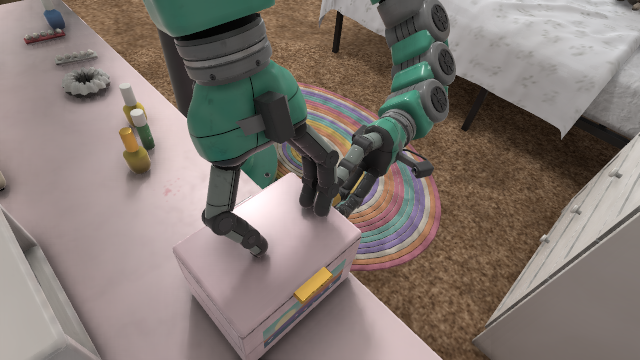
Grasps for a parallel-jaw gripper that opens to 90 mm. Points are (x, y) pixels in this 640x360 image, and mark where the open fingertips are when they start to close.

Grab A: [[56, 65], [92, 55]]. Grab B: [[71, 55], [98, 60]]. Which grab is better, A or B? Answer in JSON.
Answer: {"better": "B", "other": "finger_hits_object"}

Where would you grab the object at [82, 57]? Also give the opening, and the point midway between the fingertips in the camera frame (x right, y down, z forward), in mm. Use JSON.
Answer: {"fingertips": [[52, 66], [99, 53]], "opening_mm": 83, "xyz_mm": [-461, -228, 668]}

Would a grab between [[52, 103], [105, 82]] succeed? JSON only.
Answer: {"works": false, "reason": "finger_hits_object"}

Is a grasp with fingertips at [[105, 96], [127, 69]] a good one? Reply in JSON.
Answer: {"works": false, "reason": "slips"}

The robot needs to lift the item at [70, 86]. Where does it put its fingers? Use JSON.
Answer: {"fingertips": [[59, 93], [115, 79]]}

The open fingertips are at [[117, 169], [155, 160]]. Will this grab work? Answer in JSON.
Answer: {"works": false, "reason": "misses"}

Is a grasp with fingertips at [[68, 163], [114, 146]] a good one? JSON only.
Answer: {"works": false, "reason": "misses"}

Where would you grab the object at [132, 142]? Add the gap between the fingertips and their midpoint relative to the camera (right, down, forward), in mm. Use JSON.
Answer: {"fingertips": [[113, 152], [150, 144]], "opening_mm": 46, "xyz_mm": [-256, -43, 482]}

